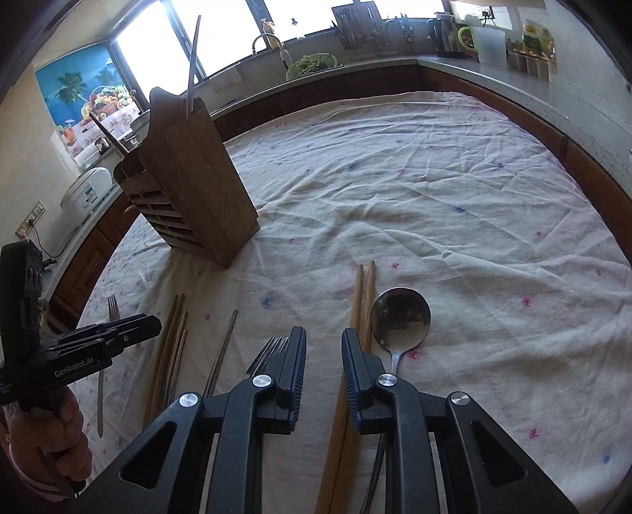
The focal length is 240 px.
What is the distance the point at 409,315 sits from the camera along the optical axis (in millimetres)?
126

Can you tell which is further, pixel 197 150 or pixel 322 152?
pixel 322 152

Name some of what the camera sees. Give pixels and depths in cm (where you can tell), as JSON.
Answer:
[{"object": "sink tap", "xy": [286, 57]}, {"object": "cloth-covered tabletop", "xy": [453, 205], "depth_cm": 17.8}]

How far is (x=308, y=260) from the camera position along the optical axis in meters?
0.190

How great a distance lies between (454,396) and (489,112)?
0.449 meters

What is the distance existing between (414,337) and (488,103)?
0.588 meters

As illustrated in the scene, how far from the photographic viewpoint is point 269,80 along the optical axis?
48.98 inches

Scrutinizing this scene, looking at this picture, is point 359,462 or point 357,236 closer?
point 359,462

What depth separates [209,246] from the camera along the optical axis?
7.79 inches

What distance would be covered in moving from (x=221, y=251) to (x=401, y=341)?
0.551 feet

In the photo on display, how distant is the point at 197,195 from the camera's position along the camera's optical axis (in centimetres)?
17.2

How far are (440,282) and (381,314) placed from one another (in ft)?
0.152

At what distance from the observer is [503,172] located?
7.17 inches

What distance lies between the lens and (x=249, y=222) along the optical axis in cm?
22.8

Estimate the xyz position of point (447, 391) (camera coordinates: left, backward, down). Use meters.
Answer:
(-0.065, -0.102, 0.062)

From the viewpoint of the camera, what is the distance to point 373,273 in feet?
0.533

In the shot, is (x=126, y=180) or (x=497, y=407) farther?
(x=126, y=180)

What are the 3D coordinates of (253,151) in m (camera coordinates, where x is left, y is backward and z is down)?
(0.126, -0.401, -0.222)
